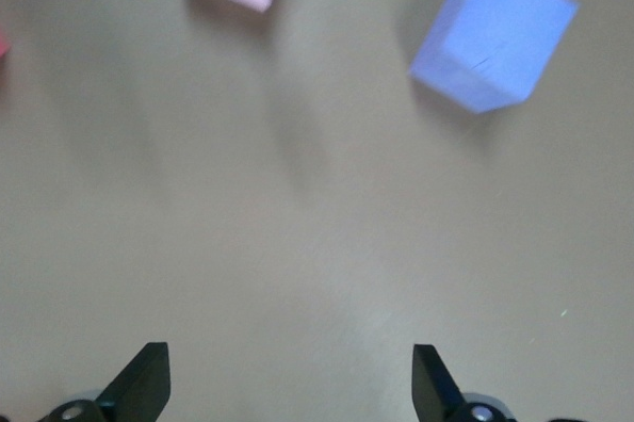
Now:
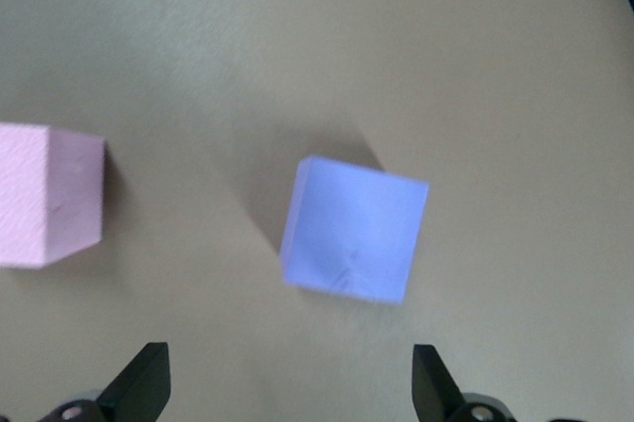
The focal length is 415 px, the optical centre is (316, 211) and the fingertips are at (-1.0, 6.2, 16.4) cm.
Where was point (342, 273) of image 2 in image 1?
[487, 58]
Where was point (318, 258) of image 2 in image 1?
[471, 38]
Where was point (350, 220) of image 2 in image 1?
[505, 14]
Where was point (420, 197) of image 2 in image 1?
[567, 13]
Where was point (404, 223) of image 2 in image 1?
[547, 31]
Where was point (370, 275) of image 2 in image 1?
[508, 67]
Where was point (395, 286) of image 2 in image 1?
[526, 82]
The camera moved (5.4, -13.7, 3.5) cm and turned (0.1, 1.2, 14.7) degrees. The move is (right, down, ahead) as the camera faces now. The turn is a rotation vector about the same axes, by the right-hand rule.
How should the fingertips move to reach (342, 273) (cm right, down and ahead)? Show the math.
Same point in image 1: (487, 58)
Lens distortion: small
Corrected for the turn = (487, 58) rotated by (-0.1, -1.2, -14.7) degrees = (433, 23)
Disparity in y = 23 − 273 = -250 px
Pixels from centre = 23 − 211 = -188 px
Depth = (focal length × move down − pixels from centre × move ahead) ÷ disparity = (415 × (-13.7) − (-188) × 3.5) ÷ (-250) = (-5685.5 − (-658)) ÷ (-250) = -5027.5 ÷ (-250) = 20.1 cm
Right of the camera = (x − centre x) × depth ÷ focal length = (342 − 316) × 20.1 ÷ 415 = 1.3 cm
Down from the camera = (y − centre y) × depth ÷ focal length = (273 − 211) × 20.1 ÷ 415 = 3.0 cm
From the fingertips = (right, down, depth) − fingertips = (1.3, 3.0, 20.1) − (-1.0, 6.2, 16.4) = (2.3, -3.2, 3.7) cm
Between the fingers? no
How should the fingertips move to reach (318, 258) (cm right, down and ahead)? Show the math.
Same point in image 1: (471, 38)
Lens distortion: small
Corrected for the turn = (471, 38) rotated by (-0.1, -1.2, -14.7) degrees = (413, 8)
Disparity in y = 8 − 258 = -250 px
Pixels from centre = 8 − 211 = -203 px
Depth = (focal length × move down − pixels from centre × move ahead) ÷ disparity = (415 × (-13.7) − (-203) × 3.5) ÷ (-250) = (-5685.5 − (-710.5)) ÷ (-250) = -4975 ÷ (-250) = 19.9 cm
Right of the camera = (x − centre x) × depth ÷ focal length = (318 − 316) × 19.9 ÷ 415 = 0.1 cm
Down from the camera = (y − centre y) × depth ÷ focal length = (258 − 211) × 19.9 ÷ 415 = 2.3 cm
From the fingertips = (right, down, depth) − fingertips = (0.1, 2.3, 19.9) − (-1.0, 6.2, 16.4) = (1.1, -3.9, 3.5) cm
Between the fingers? no
